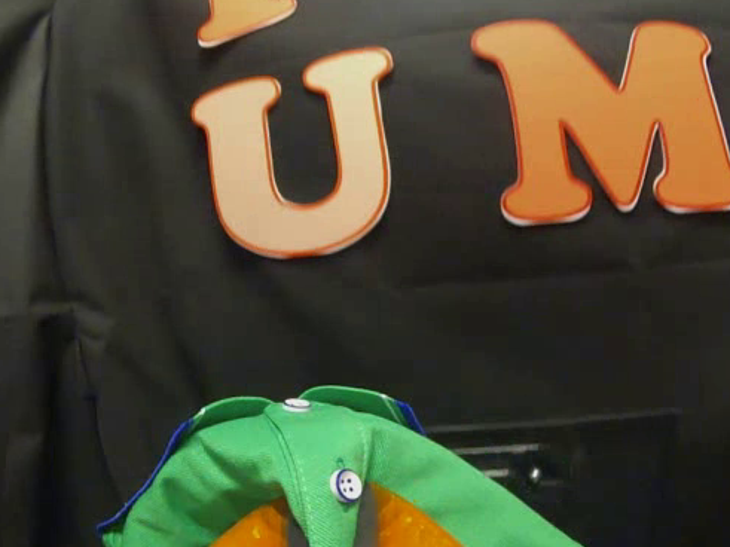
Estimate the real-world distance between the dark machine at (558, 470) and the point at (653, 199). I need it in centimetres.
47.4 centimetres

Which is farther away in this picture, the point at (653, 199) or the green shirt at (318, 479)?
The point at (653, 199)

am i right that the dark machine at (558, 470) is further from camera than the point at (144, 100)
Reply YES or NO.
NO

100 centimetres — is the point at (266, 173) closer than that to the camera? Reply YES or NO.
YES

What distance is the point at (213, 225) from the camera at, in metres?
0.782 metres

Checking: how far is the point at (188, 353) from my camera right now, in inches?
32.2 inches

